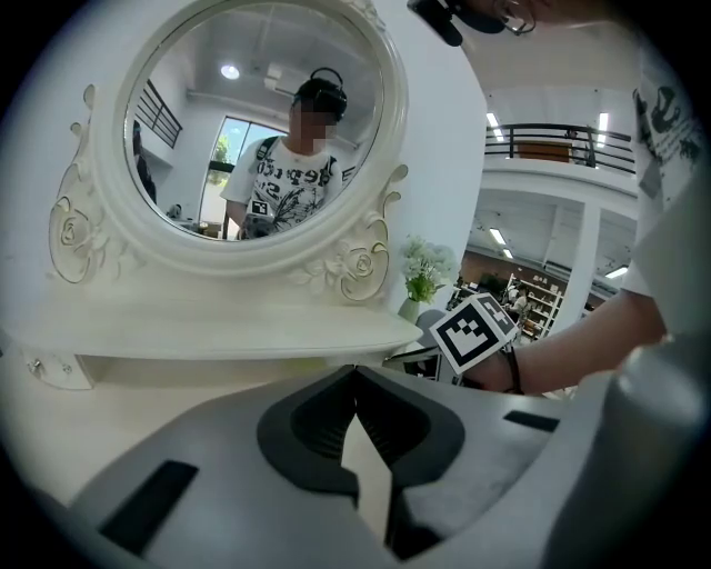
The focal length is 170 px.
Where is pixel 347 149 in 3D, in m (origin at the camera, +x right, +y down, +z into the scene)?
(-0.018, -0.248, 0.260)

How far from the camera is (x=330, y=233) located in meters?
0.27

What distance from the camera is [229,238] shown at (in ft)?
0.68

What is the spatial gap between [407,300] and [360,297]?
14.3 cm

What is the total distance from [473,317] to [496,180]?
329.0cm

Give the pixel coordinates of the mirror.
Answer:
[250,123]

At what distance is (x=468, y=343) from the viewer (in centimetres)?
15.9

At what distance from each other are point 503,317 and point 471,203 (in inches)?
28.87

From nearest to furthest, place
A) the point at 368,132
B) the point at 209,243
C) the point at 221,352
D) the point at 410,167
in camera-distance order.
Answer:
the point at 221,352 < the point at 209,243 < the point at 368,132 < the point at 410,167

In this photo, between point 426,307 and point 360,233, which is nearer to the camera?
point 360,233

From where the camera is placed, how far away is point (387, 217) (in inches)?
13.27

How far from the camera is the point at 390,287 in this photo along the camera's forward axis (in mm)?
421

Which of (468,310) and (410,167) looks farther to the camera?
(410,167)

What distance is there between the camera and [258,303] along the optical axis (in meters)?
0.25

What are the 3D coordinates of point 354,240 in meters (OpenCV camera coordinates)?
(-0.003, -0.081, 0.306)

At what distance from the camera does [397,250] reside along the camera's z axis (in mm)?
422

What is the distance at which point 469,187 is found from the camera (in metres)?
0.59

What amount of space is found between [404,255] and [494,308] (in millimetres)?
225
